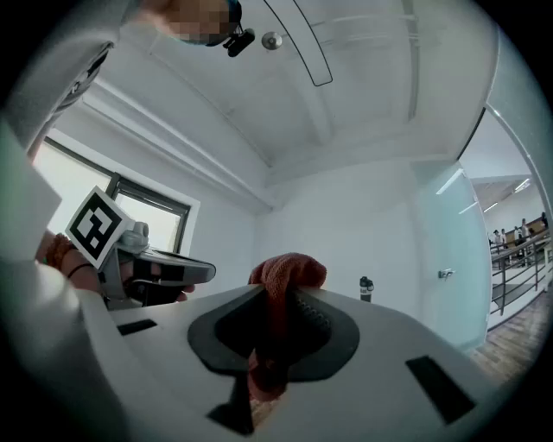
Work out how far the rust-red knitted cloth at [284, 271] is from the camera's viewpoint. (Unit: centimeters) 10
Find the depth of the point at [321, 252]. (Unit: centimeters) 154
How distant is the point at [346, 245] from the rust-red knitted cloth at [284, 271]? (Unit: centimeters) 156
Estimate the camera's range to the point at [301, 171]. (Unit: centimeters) 214
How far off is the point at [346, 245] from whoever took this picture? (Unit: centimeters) 140
